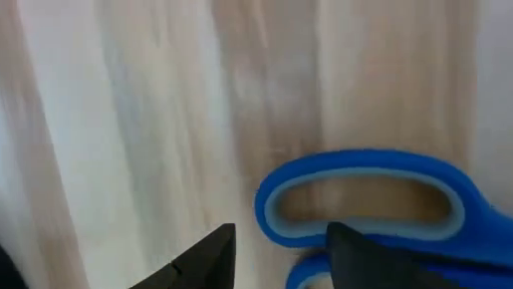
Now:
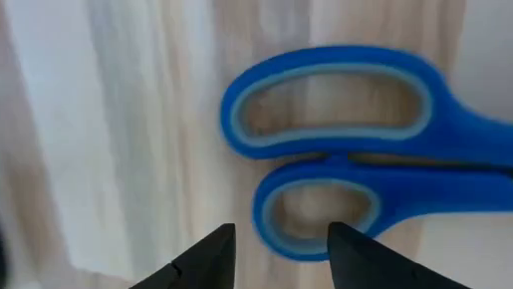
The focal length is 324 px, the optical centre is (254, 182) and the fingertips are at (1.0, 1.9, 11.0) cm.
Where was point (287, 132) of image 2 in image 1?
[318, 229]
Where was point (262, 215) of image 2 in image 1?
out of view
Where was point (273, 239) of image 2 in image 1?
out of view
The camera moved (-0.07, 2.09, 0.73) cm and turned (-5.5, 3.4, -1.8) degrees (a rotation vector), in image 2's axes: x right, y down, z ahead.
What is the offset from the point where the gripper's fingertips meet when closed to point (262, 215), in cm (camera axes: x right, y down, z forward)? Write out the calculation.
In image 1: out of view, so can't triangulate
Depth by eye ≈ 12.2 cm
Right of the camera = (x - centre x) · depth / focal length = (262 - 254) · 12.2 / 324 = 0.3 cm
Down from the camera = (y - centre y) · depth / focal length = (215 - 182) · 12.2 / 324 = 1.2 cm
Offset = (right, down, depth) - fingertips = (0.3, 1.2, 12.2) - (1.0, 1.9, 11.0) = (-0.7, -0.7, 1.2) cm
Between the fingers? maybe
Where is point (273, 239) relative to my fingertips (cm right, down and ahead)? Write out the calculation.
In image 1: out of view, so can't triangulate
Depth by eye ≈ 12.6 cm
Right of the camera = (x - centre x) · depth / focal length = (273 - 254) · 12.6 / 324 = 0.7 cm
Down from the camera = (y - centre y) · depth / focal length = (239 - 182) · 12.6 / 324 = 2.2 cm
Offset = (right, down, depth) - fingertips = (0.7, 2.2, 12.6) - (1.0, 1.9, 11.0) = (-0.3, 0.3, 1.6) cm
Between the fingers? maybe
